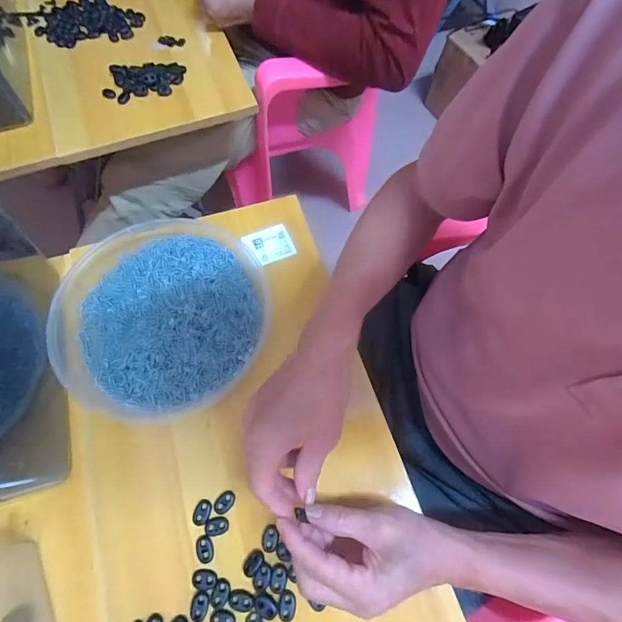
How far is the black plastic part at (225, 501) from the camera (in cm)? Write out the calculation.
Endpoints: (233, 492), (215, 512)
Real size ~ 2.6 cm
Apparent size = sqrt((233 - 215)**2 + (512 - 492)**2) = 27 px
Focal length ~ 360 px
Distance = focal length * real size / apparent size = 360 * 2.6 / 27 = 34.7 cm
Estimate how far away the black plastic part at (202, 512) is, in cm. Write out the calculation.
Endpoints: (207, 499), (196, 525)
Real size ~ 2.7 cm
Apparent size = sqrt((207 - 196)**2 + (525 - 499)**2) = 28 px
Distance = focal length * real size / apparent size = 360 * 2.7 / 28 = 34.7 cm
